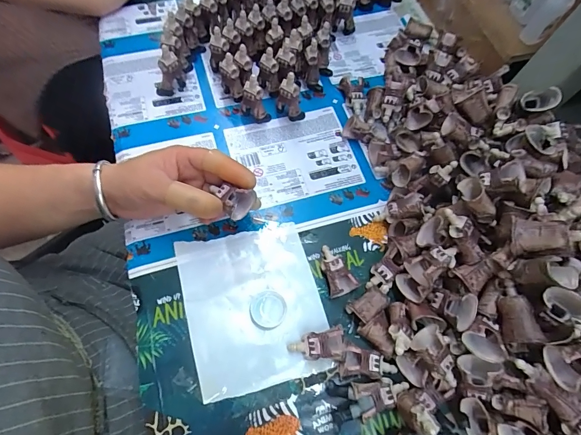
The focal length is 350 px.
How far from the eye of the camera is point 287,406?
0.293 meters

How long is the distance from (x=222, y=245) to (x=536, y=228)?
0.264 m

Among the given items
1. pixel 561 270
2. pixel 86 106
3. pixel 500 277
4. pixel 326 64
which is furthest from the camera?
pixel 86 106

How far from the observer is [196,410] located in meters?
0.285

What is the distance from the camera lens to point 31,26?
1.865ft

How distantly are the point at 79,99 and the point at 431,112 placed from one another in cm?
57.8

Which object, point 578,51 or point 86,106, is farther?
point 86,106

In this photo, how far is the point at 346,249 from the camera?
1.151 ft

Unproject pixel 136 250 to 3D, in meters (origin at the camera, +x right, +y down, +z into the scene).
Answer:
(-0.151, 0.033, 0.338)

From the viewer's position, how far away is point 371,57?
0.453m

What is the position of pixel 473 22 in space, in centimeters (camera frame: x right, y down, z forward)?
(21.7, -23.2, 41.8)

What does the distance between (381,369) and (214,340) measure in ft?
0.483

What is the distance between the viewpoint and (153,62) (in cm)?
42.2

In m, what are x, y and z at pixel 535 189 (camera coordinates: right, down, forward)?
(0.199, -0.023, 0.286)

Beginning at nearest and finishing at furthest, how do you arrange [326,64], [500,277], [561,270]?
[561,270]
[500,277]
[326,64]

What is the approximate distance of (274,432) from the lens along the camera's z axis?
284 mm

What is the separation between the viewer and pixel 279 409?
0.957 ft

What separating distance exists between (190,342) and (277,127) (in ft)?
0.818

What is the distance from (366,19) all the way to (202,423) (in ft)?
1.695

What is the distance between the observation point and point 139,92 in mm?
412

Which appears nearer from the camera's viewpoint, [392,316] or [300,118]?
[392,316]

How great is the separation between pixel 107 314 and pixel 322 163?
0.287 m
